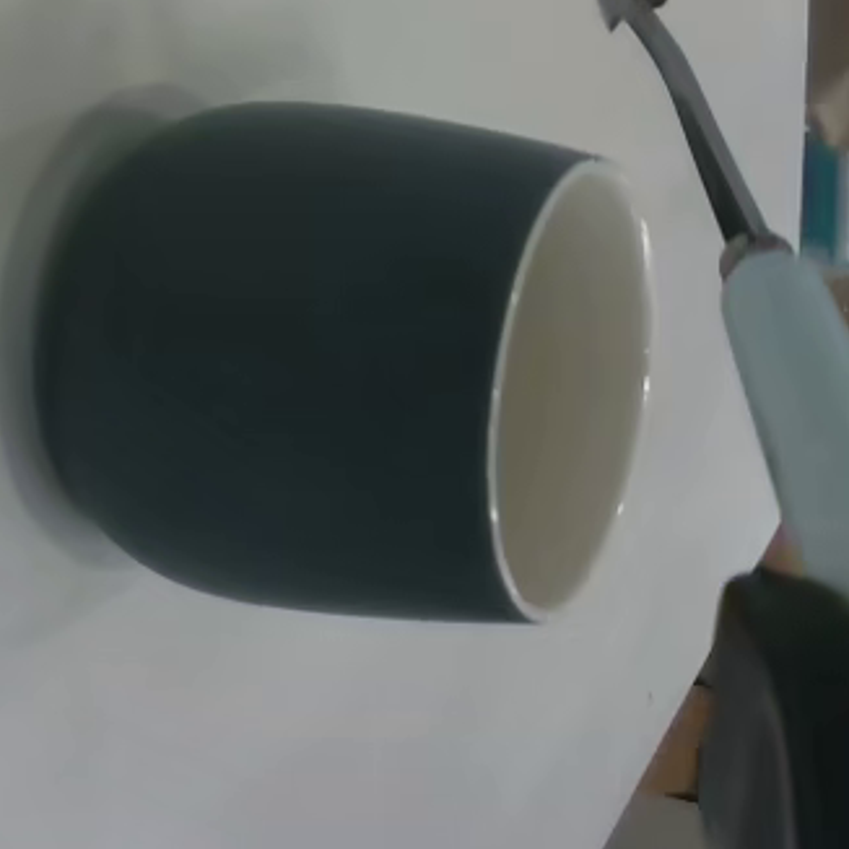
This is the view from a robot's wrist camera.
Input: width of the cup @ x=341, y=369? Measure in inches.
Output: roughly 4.6 inches
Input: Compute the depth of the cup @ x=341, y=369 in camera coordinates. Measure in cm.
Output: roughly 25.1 centimeters
